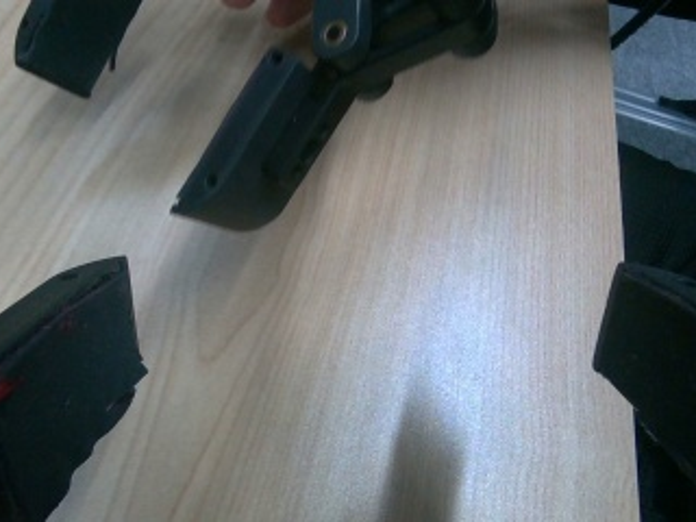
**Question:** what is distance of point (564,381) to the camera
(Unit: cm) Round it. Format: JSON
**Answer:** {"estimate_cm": 15}

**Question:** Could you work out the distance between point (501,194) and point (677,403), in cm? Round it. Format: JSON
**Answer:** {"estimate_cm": 11}

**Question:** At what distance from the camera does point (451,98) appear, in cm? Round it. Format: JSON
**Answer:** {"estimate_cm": 20}

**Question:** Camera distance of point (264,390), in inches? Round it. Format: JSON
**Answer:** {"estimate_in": 5}

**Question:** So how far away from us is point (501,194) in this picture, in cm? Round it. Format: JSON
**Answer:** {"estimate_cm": 18}

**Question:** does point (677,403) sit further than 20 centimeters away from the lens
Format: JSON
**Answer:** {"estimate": false}

